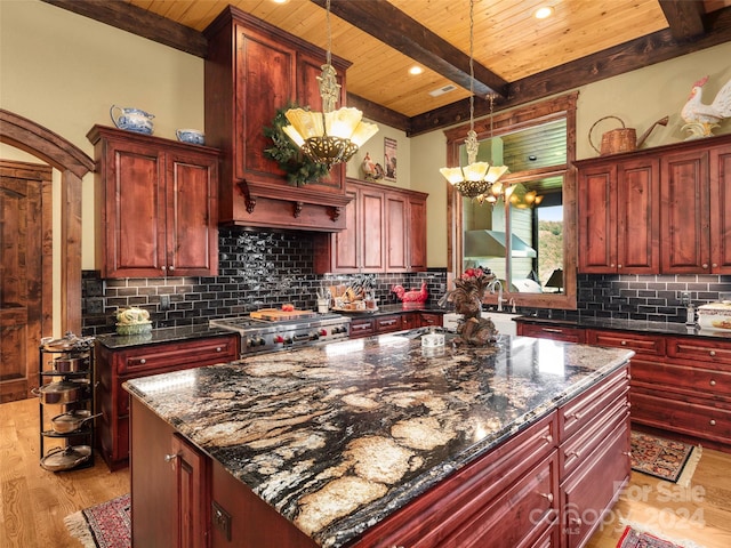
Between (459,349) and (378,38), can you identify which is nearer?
(459,349)

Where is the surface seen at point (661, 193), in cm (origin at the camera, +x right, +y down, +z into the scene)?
(261, -71, 367)

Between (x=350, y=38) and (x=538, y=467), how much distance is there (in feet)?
12.6

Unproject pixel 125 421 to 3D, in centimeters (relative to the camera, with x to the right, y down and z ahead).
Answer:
(-171, 105, 296)

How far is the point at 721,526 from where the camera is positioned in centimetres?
230

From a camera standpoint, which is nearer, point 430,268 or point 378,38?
point 378,38

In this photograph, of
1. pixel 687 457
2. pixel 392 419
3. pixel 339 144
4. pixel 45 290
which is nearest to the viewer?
pixel 392 419

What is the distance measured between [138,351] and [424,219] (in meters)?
4.05

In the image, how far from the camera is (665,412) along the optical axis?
345cm

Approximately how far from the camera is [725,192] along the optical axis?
3357mm

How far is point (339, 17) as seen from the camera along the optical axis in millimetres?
3359

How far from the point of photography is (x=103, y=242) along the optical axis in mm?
3166

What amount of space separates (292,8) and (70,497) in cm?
395

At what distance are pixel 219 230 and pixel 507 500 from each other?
3.38 meters

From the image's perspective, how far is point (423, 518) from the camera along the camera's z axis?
1.02 m

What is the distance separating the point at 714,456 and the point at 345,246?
376 centimetres

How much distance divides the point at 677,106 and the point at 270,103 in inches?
148

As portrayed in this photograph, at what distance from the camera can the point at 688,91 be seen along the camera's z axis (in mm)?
3805

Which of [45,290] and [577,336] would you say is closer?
[577,336]

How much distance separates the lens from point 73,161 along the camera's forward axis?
327 centimetres

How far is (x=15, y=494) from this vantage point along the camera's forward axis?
2.67 metres

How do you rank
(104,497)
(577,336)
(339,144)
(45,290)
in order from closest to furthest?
(339,144)
(104,497)
(577,336)
(45,290)

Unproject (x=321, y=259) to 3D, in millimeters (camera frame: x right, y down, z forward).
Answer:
(-503, -163, 4770)
